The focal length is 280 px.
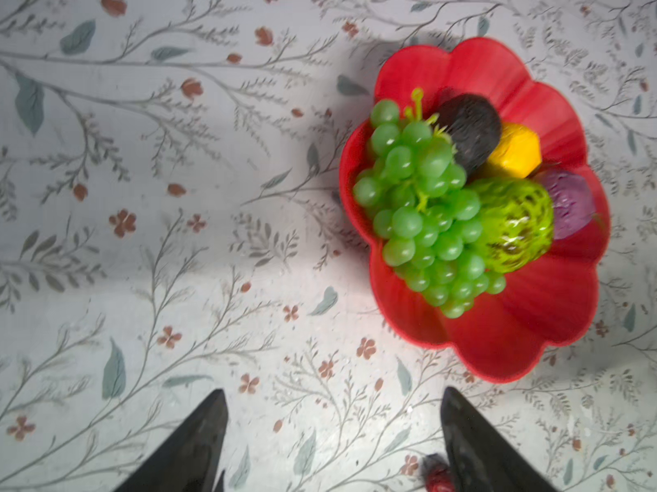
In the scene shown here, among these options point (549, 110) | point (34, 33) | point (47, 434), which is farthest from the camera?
point (549, 110)

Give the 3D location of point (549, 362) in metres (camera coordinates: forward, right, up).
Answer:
(0.275, 0.223, -0.110)

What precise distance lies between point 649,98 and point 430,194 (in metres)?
0.444

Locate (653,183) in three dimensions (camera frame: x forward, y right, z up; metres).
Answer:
(0.351, 0.420, 0.076)

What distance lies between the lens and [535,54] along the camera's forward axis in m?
0.318

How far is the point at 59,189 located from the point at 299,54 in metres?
0.200

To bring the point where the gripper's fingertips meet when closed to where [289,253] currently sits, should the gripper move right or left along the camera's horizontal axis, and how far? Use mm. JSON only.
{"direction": "left", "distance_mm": 31}

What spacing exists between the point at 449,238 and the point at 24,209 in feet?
0.898

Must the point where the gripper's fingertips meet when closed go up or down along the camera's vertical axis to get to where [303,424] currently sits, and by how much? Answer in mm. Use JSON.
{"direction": "down", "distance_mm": 74}

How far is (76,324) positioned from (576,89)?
0.534 metres

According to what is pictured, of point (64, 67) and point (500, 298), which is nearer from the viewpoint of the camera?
point (64, 67)

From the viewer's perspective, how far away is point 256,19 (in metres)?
0.231

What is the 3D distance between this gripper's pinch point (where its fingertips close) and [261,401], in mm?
130

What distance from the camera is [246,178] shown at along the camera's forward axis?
21.5cm

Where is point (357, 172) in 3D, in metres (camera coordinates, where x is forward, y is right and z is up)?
(0.197, 0.021, 0.049)

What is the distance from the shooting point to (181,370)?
7.48 inches

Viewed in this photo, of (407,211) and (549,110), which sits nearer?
(407,211)

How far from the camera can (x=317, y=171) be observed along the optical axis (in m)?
0.232

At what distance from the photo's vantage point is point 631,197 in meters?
0.336

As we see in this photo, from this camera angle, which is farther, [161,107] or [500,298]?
[500,298]

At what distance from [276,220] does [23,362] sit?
0.173 meters

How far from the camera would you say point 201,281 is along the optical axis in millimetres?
199

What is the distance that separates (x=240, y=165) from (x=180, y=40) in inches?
3.92

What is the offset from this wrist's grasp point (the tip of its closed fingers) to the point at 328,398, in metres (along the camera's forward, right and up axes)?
(0.120, 0.000, -0.059)

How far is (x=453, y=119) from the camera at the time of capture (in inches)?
8.19

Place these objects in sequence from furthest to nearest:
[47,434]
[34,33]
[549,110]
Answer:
[549,110] > [34,33] > [47,434]

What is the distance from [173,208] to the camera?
0.655 feet
